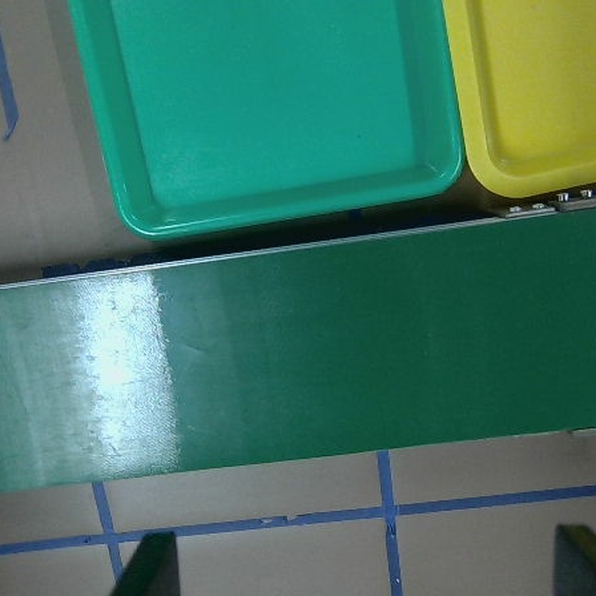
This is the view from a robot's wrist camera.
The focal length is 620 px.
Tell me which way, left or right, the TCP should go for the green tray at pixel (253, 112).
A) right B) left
B)
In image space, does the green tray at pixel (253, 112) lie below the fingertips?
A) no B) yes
A)
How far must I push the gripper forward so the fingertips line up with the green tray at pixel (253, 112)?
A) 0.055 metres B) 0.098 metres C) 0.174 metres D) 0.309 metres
D)
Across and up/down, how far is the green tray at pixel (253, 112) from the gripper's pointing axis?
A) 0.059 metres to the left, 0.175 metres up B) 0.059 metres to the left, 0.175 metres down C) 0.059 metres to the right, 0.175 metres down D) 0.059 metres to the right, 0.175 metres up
A)
